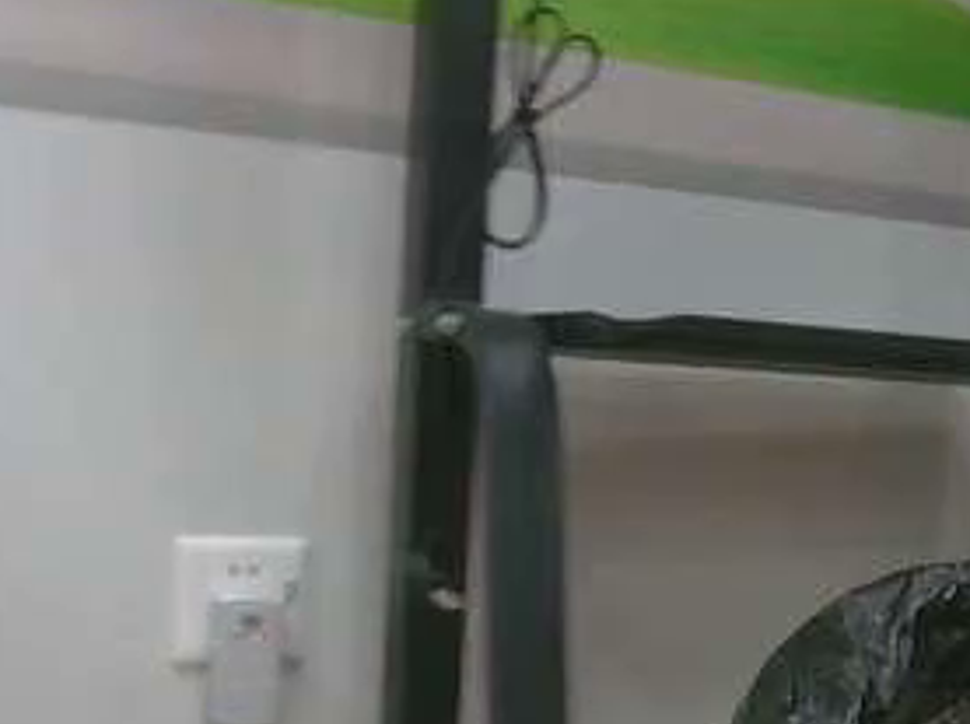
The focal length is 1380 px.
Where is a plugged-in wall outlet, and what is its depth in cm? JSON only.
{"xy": [215, 564], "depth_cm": 89.7}
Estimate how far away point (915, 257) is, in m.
1.114
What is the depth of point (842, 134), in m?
1.066
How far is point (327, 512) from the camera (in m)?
0.931
